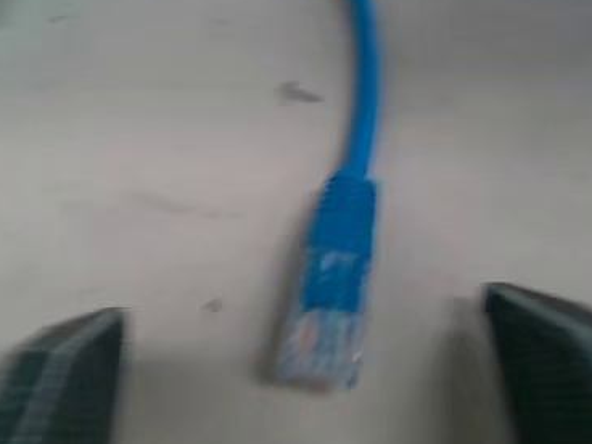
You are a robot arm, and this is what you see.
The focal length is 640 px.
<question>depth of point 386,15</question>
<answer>It's roughly 142 millimetres from the lens.</answer>
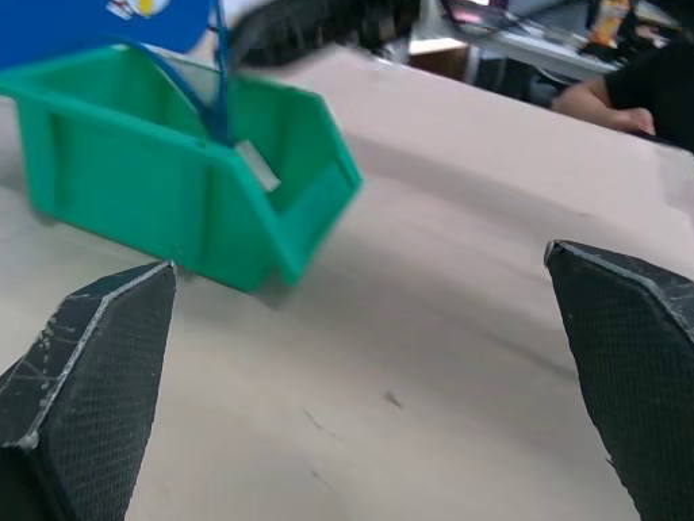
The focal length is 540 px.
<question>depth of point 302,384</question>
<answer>It's roughly 227 millimetres from the lens.</answer>
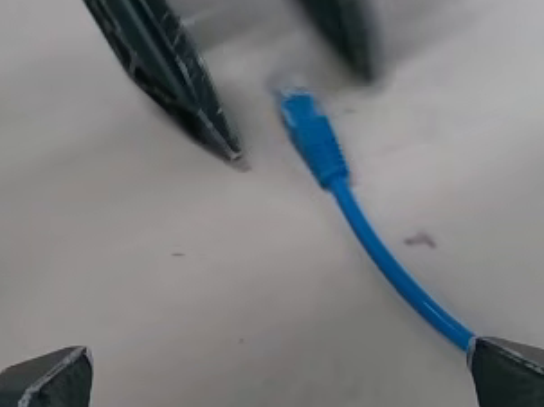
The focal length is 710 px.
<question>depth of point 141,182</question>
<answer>It's roughly 203 millimetres from the lens.</answer>
